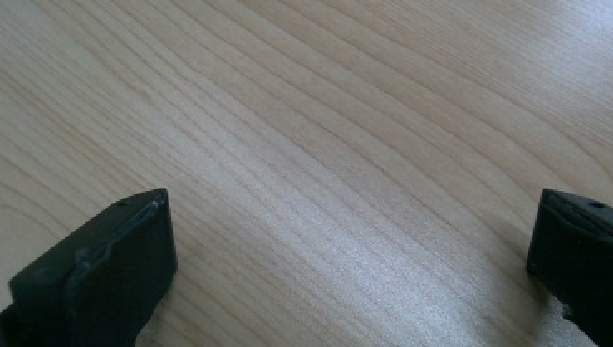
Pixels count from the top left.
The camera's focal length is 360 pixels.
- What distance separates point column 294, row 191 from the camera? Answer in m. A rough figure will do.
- Estimated at 0.11 metres.
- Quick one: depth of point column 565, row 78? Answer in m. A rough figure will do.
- Estimated at 0.12 metres.
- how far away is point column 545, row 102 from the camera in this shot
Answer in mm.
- Somewhere near 119 millimetres.
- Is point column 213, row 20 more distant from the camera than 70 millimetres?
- yes
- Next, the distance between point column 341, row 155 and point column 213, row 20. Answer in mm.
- Best guess: 77 millimetres.
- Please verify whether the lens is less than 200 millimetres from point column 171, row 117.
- yes
